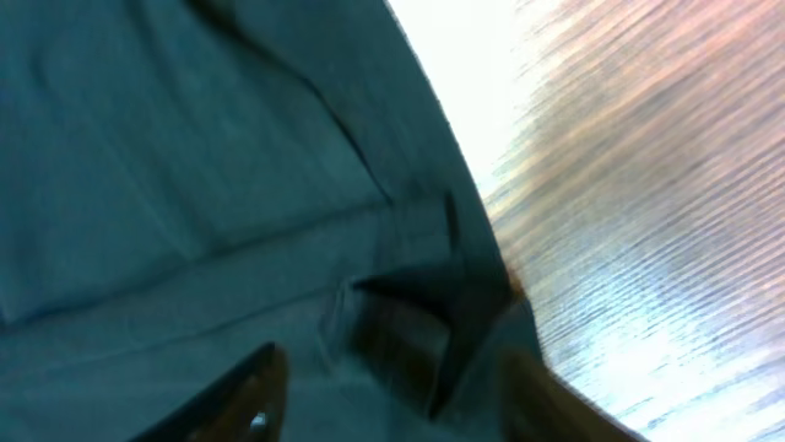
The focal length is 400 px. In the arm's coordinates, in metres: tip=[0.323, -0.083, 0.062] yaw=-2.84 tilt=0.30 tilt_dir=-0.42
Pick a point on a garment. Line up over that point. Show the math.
Garment: at (236, 177)
Spot straight below the gripper: (426, 272)
Offset right in the picture ~ -0.082 m
Offset up in the picture ~ 0.035 m
Picture right, in the arm's axes = (cos(yaw), sin(yaw)) = (cos(-2.84), sin(-2.84)) = (-0.955, -0.297)
Picture up, in the arm's axes = (-sin(yaw), cos(yaw)) = (0.297, -0.955)
Move = offset right * picture right + offset up * picture up = -0.082 * (-0.955, -0.297) + 0.035 * (0.297, -0.955) = (0.089, -0.009) m
Target = tip + move = (0.323, -0.083) + (0.089, -0.009) = (0.412, -0.092) m
Length of the move = sqrt(0.089**2 + (-0.009)**2) = 0.089 m
Already lined up (within 0.02 m)? 0.089 >= 0.02, so no
